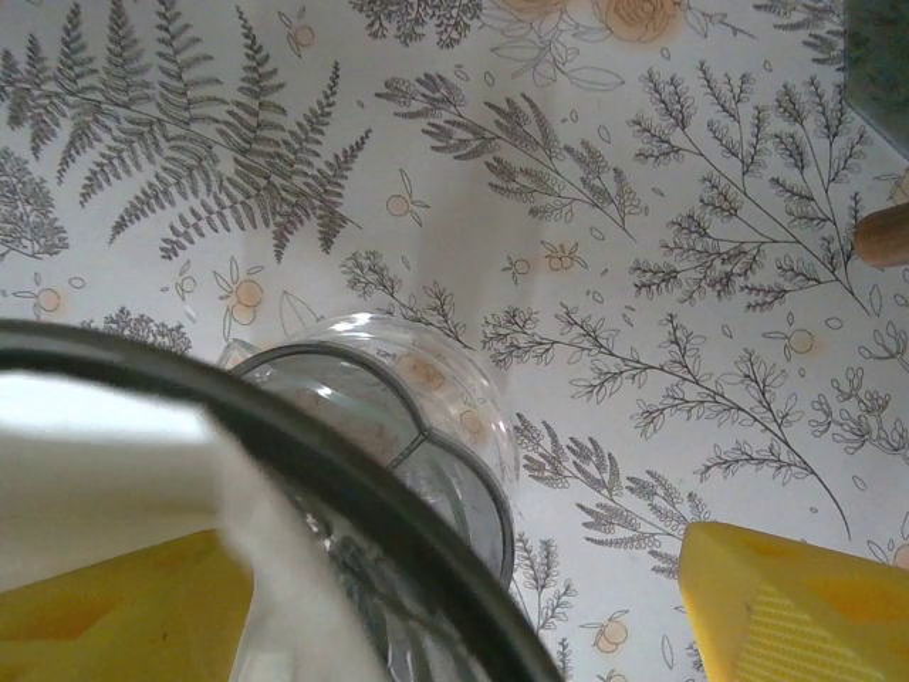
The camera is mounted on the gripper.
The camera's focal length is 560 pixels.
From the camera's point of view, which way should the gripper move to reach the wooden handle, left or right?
right
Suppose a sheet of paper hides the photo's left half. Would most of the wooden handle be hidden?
no
